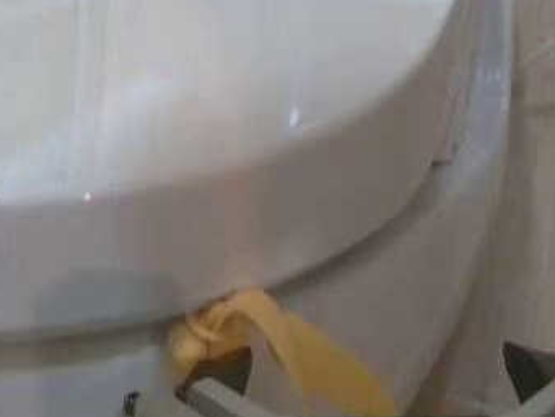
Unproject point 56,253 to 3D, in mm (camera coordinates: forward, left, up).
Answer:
(182, 70, -11)

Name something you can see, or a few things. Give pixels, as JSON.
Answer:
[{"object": "yellow strap", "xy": [272, 354]}]

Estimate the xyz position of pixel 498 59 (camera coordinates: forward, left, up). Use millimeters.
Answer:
(537, -238, 121)

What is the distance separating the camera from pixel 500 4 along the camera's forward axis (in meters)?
0.545

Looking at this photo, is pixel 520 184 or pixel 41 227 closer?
pixel 41 227

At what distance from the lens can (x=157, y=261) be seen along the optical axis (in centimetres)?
19.3

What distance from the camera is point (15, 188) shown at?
17.8 centimetres

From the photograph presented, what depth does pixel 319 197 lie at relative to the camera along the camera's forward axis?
0.740 feet

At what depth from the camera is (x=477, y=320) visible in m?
0.695

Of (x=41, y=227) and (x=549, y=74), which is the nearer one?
(x=41, y=227)

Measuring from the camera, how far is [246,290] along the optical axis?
0.210m

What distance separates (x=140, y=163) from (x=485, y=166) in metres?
0.342

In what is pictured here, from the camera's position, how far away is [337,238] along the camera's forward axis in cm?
24.0

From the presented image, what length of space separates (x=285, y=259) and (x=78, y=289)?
0.253 ft

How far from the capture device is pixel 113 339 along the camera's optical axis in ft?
0.658

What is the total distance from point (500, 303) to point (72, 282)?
62.2 cm

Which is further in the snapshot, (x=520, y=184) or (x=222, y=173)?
(x=520, y=184)
